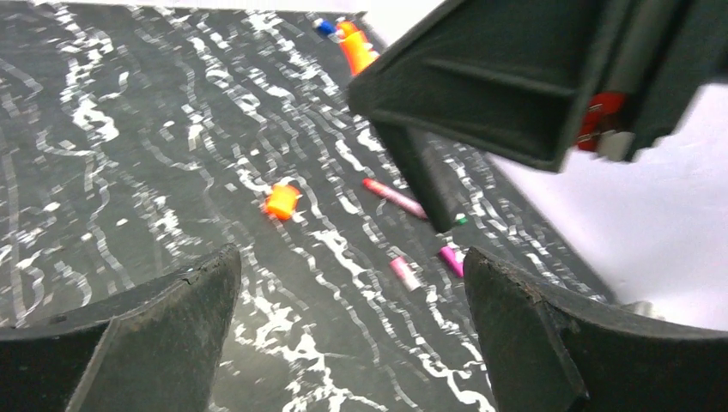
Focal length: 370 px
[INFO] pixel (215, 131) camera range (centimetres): 40.5
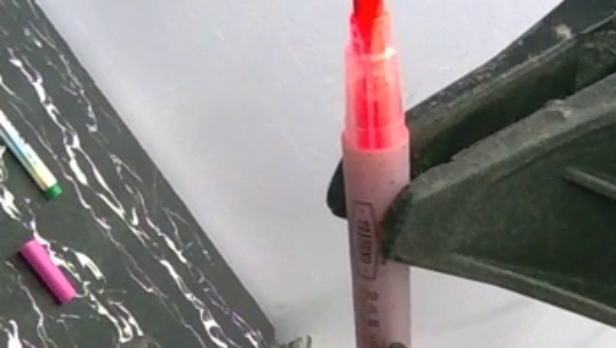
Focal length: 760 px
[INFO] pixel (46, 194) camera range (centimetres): 50.0
